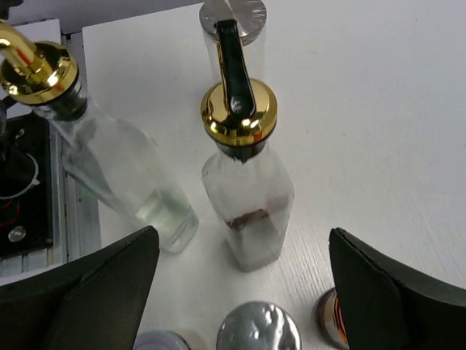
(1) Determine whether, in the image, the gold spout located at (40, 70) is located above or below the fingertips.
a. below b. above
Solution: b
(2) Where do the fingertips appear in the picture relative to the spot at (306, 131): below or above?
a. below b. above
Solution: a
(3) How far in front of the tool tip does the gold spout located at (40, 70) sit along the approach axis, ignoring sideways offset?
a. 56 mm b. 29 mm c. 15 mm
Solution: a
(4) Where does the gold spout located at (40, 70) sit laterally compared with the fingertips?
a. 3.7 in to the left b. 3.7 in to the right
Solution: a
